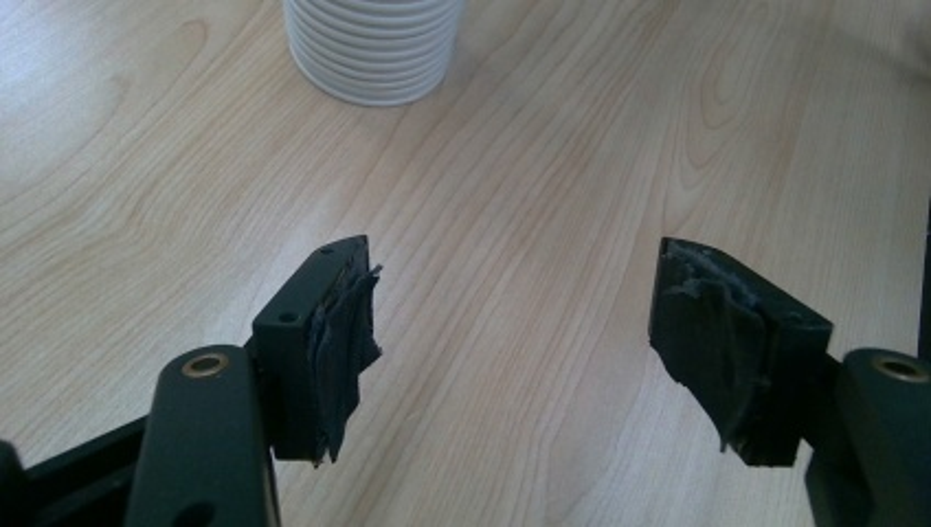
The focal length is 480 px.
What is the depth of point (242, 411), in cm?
6.0
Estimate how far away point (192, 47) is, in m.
0.199
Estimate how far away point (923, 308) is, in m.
0.235
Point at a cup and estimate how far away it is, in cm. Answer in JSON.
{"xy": [369, 47], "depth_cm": 17.6}
